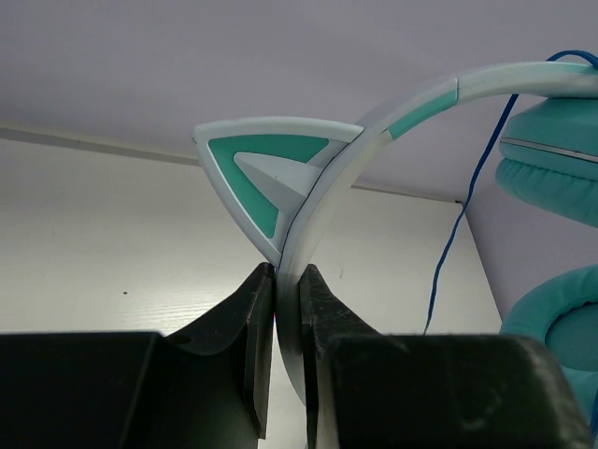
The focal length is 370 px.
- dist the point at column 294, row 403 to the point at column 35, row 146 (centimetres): 51
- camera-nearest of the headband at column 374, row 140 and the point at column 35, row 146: headband at column 374, row 140
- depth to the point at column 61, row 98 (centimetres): 47
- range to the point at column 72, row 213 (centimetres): 48
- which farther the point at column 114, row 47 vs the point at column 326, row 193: point at column 114, row 47
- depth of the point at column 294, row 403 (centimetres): 53
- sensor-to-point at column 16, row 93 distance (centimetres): 45
